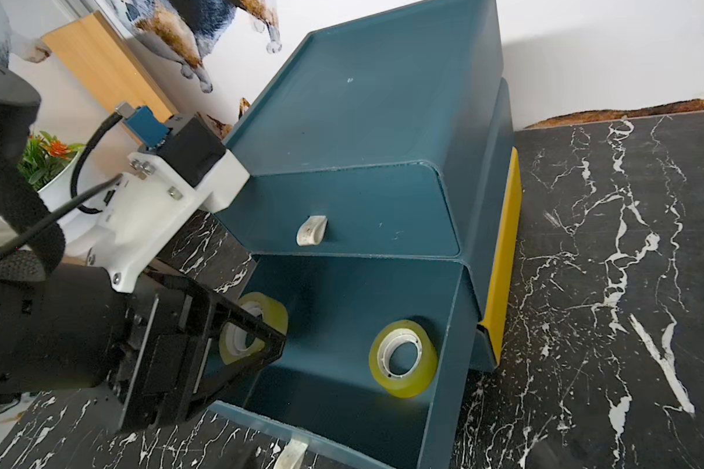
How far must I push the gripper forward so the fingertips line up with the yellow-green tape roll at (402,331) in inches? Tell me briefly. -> Still 6.7in.
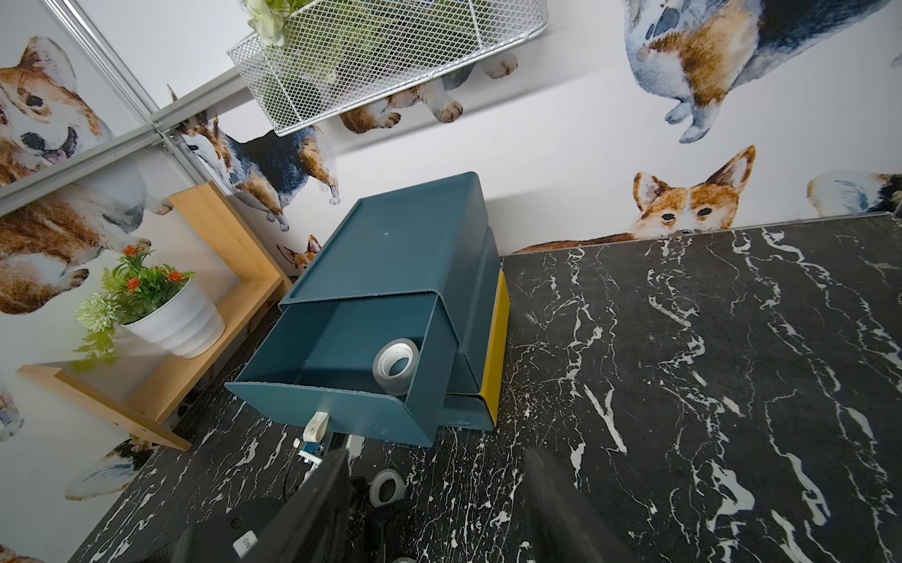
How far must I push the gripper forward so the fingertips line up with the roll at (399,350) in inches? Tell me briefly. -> Still 7.7in.
